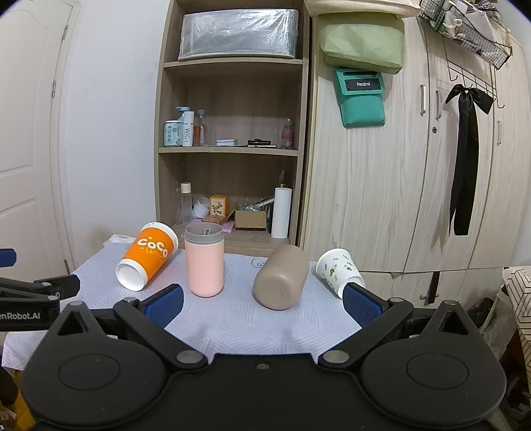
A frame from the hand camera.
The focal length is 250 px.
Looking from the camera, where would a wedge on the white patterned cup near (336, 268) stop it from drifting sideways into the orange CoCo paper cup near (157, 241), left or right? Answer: Left.
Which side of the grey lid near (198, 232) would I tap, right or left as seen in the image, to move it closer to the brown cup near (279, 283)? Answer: Left.
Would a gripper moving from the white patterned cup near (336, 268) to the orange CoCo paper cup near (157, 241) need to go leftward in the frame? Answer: Yes.
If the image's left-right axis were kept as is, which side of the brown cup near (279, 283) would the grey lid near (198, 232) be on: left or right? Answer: Left.
